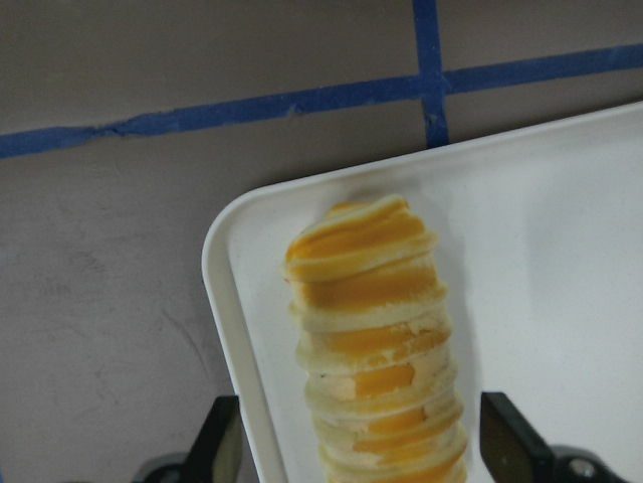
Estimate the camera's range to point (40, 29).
19.6 cm
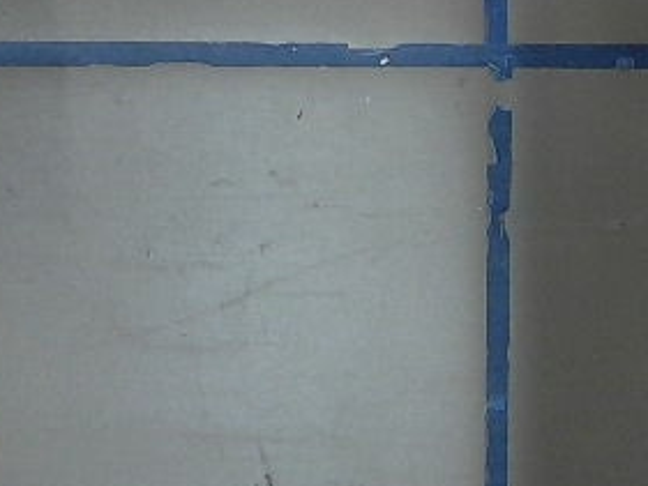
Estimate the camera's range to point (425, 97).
44.9 cm
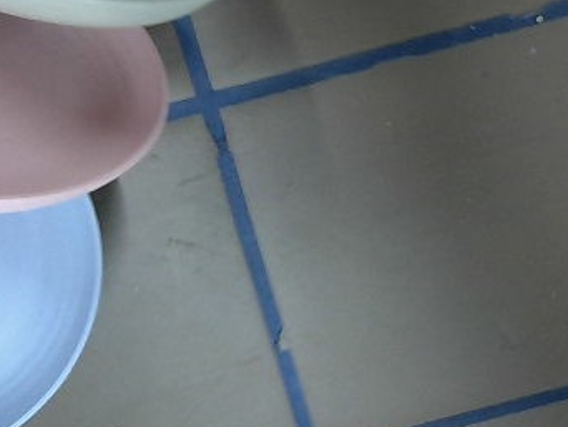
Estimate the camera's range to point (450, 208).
46.1 cm
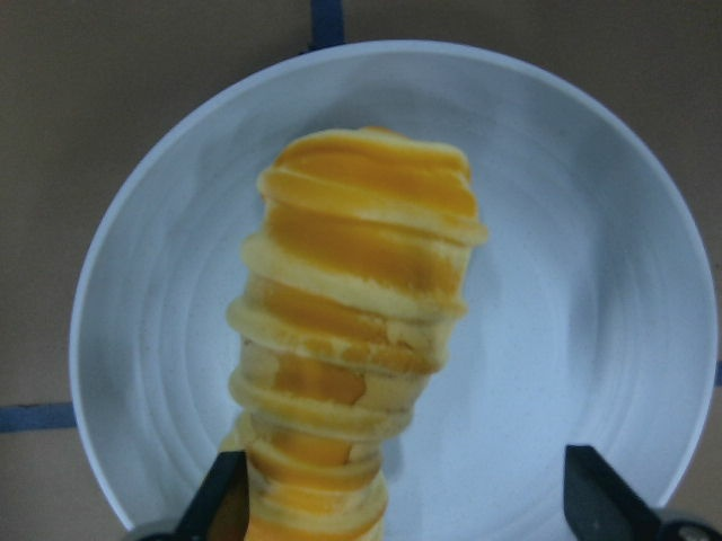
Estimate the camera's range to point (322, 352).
13.3 cm
